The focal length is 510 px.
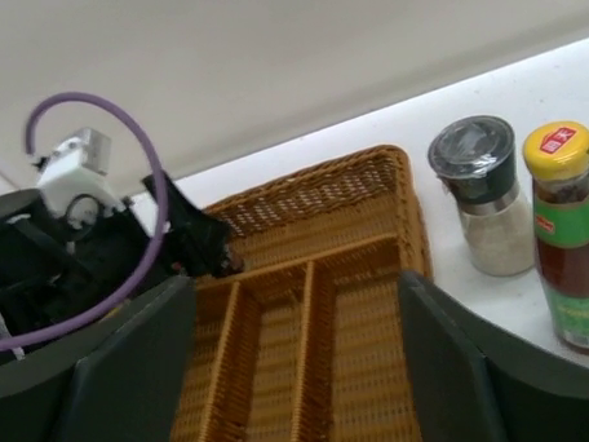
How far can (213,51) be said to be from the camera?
68.6 cm

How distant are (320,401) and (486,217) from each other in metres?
0.196

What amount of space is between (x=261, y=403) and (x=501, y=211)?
0.879ft

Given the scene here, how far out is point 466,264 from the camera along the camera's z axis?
17.98 inches

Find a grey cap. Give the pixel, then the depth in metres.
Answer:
(481, 195), 0.365 metres

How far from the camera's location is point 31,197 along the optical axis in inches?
13.86

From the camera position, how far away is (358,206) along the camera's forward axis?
561 millimetres

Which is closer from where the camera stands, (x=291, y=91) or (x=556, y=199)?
(x=556, y=199)

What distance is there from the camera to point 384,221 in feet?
1.729

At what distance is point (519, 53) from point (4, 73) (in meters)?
0.729

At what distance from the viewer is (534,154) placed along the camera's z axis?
0.252 metres

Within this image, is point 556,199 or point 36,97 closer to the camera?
point 556,199

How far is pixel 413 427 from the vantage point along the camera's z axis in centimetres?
37.7

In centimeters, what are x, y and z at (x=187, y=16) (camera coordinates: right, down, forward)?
(-13.6, -26.3, 65.3)

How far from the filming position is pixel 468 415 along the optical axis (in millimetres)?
83

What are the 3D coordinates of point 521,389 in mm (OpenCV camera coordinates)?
(29, 22, 64)

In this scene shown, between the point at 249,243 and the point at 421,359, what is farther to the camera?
the point at 249,243

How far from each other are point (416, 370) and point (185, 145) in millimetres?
747
